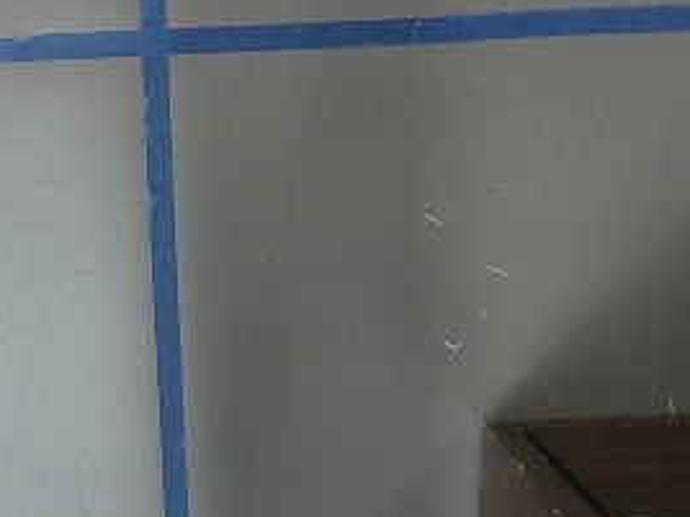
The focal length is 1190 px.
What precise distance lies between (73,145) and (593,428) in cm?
23.2

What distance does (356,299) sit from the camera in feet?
1.54

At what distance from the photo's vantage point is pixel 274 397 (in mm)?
472

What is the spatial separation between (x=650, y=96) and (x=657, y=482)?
0.15 meters

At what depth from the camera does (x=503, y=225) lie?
1.559ft

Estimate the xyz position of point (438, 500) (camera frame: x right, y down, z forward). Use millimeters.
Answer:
(38, 98, 488)

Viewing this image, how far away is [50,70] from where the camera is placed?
443 millimetres

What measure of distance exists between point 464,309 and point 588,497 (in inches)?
3.53

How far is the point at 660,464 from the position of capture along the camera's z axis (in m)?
0.45

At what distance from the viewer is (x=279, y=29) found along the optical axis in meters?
0.45

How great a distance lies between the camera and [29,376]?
45.7 cm

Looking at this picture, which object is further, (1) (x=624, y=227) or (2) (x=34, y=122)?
(1) (x=624, y=227)

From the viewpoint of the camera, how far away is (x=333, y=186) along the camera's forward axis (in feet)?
1.52

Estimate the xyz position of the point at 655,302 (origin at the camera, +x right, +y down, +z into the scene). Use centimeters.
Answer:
(12.2, 1.8, 48.9)

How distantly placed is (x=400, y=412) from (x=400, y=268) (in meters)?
0.06

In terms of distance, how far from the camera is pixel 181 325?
1.516ft

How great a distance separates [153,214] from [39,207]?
0.143 feet

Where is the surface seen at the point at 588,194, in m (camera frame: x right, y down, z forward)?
(0.094, -0.025, 0.478)

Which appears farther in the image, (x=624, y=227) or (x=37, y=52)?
(x=624, y=227)

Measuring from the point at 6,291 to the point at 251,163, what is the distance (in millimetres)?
107
